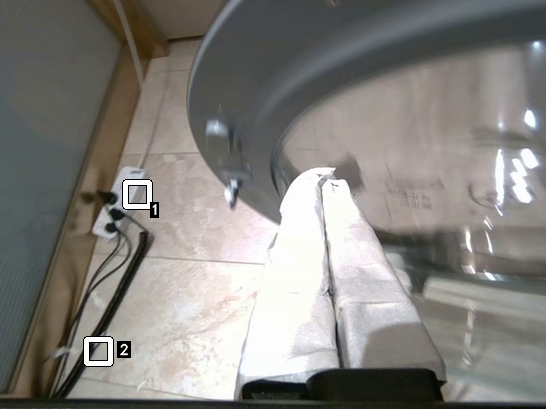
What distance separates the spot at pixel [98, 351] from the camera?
1.051 m
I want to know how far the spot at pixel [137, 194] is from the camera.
1.226 m
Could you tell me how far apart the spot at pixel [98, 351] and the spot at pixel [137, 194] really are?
0.483 m
